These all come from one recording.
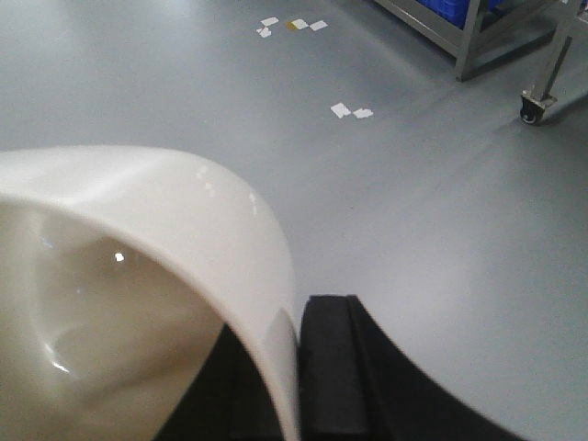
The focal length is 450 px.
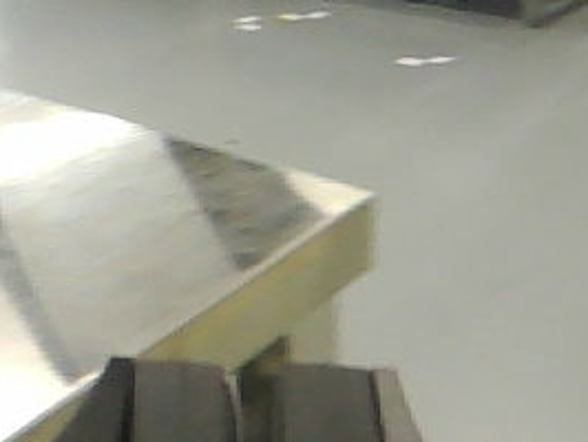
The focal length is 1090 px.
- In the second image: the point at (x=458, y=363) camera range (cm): 161.8
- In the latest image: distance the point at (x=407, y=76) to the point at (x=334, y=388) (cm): 258.5
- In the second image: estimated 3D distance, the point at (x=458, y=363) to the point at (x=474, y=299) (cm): 17.8
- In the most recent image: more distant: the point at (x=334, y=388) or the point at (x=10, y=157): point at (x=10, y=157)
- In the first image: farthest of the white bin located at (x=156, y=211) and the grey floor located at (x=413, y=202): grey floor
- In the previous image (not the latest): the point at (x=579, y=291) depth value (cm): 108.7
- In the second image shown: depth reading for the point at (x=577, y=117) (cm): 239.3
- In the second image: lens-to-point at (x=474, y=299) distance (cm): 176.8
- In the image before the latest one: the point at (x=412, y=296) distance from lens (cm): 113.4
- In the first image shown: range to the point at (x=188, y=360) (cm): 17.4
